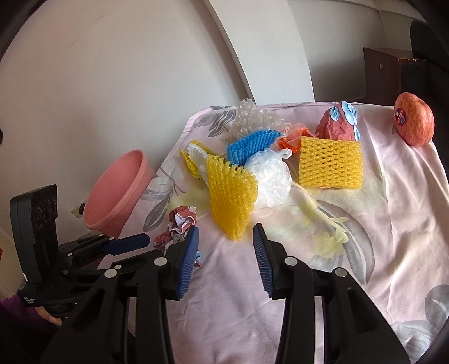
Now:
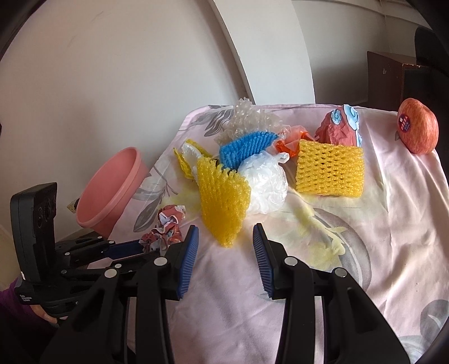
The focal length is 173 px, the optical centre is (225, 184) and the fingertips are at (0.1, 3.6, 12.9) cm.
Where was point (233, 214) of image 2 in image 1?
[242, 207]
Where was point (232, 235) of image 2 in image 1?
[241, 228]
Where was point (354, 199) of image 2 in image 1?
[354, 191]
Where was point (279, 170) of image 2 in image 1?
[283, 165]
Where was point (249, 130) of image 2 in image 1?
[253, 129]
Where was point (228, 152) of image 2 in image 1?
[235, 149]
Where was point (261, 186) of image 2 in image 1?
[267, 181]
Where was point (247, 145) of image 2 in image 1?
[252, 142]
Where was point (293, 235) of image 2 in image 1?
[299, 227]
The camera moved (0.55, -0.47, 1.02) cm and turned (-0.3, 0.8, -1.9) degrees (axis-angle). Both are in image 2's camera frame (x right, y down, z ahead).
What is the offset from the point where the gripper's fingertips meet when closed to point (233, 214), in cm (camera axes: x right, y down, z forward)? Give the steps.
Same point in image 1: (242, 207)
Lens distortion: small
With the camera's turn undone = (242, 207) rotated by (0.3, -0.8, 1.9) degrees = (239, 207)
Disparity in y = 207 - 214 = -7 px, too small to triangulate
Estimated depth ≈ 14.2 cm
Right of the camera = (x - centre x) * depth / focal length = (233 - 225) * 14.2 / 173 = 0.7 cm
Down from the camera = (y - centre y) * depth / focal length = (214 - 184) * 14.2 / 173 = 2.5 cm
From the fingertips = (right, down, depth) - fingertips = (0.7, 2.5, 14.2) - (0.1, 3.6, 12.9) = (0.6, -1.1, 1.3) cm
Between the fingers? no
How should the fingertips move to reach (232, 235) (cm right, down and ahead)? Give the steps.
Same point in image 1: (241, 228)
Lens distortion: small
With the camera's turn undone = (241, 228) rotated by (0.3, -0.8, 1.9) degrees = (237, 227)
Disparity in y = 227 - 235 = -8 px, too small to triangulate
Estimated depth ≈ 15.6 cm
Right of the camera = (x - centre x) * depth / focal length = (232 - 225) * 15.6 / 173 = 0.6 cm
Down from the camera = (y - centre y) * depth / focal length = (235 - 184) * 15.6 / 173 = 4.6 cm
From the fingertips = (right, down, depth) - fingertips = (0.6, 4.6, 15.6) - (0.1, 3.6, 12.9) = (0.5, 1.0, 2.7) cm
Between the fingers? no
